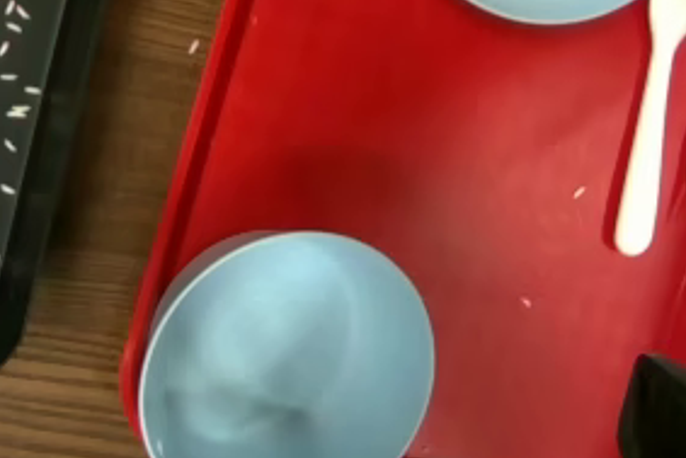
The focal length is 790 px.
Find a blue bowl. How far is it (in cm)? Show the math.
Location: (287, 379)
Edge pixels: (141, 381), (432, 381)
Apparent size = 432 - 141 = 291 px
Real size ≈ 12.1 cm
Distance from the camera = focal length * real size / apparent size = 790 * 12.1 / 291 = 32.8 cm
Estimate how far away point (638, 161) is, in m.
0.384
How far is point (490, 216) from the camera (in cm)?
37.0
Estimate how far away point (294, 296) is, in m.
0.341
